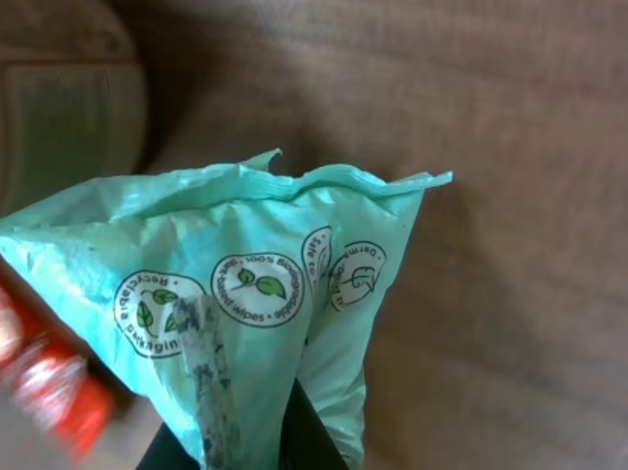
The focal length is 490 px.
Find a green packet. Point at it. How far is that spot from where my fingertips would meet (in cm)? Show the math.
Where the fingertips would meet: at (244, 400), depth ≈ 9.5 cm
Green packet: at (214, 269), depth ≈ 7.7 cm
Forward = object depth − fingertip depth = 7.7 − 9.5 = -1.8 cm
Right of the fingertips ≈ -0.5 cm
Down from the fingertips ≈ -2.7 cm
Distance = √(forward² + right² + down²) = √((-1.8)² + (-0.5)² + (-2.7)²) = 3.3 cm
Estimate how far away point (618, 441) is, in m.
0.11
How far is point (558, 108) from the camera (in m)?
0.10
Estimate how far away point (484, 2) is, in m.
0.10
